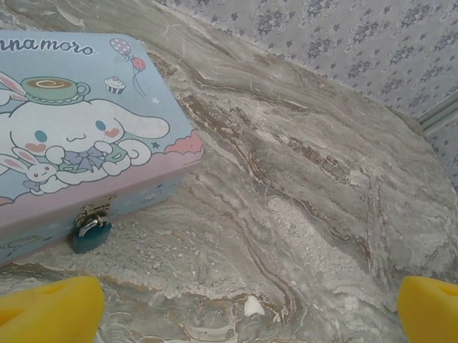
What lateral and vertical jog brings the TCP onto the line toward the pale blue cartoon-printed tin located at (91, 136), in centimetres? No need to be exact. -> left by 10 cm, then up by 2 cm
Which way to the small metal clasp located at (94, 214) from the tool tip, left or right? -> left
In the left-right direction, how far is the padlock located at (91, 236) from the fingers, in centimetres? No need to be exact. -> left by 11 cm
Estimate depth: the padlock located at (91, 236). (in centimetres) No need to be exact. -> 20 cm
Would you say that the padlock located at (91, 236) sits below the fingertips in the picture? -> no
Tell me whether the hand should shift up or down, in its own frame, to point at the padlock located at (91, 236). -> down
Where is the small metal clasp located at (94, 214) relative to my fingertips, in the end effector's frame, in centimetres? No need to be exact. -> left by 10 cm, then down by 3 cm, then forward by 9 cm
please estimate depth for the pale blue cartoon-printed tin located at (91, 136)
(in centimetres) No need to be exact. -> 19 cm
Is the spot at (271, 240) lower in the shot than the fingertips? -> no
